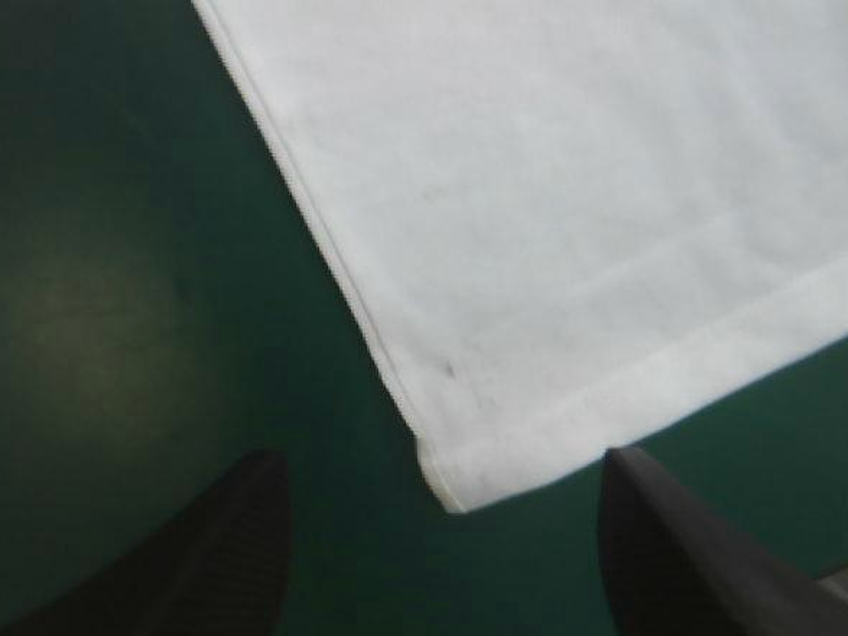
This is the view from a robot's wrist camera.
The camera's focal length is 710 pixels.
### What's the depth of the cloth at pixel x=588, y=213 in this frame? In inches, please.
roughly 7.5in

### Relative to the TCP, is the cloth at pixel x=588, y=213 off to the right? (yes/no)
yes

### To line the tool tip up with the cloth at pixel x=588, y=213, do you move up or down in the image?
up

